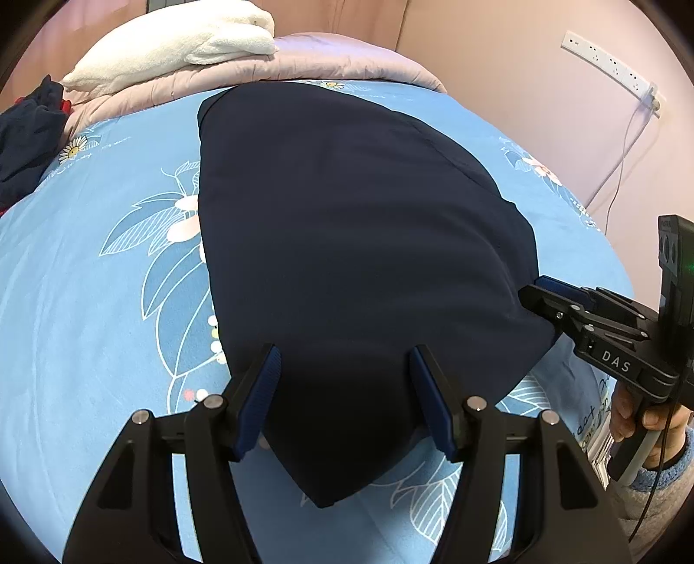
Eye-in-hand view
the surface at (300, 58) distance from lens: 420 mm.
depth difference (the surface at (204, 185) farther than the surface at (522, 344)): 44 mm.
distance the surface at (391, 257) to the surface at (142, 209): 226 mm.
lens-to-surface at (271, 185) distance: 166 mm.
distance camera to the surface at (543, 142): 636 mm.
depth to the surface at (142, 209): 191 mm.
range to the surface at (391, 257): 144 mm.
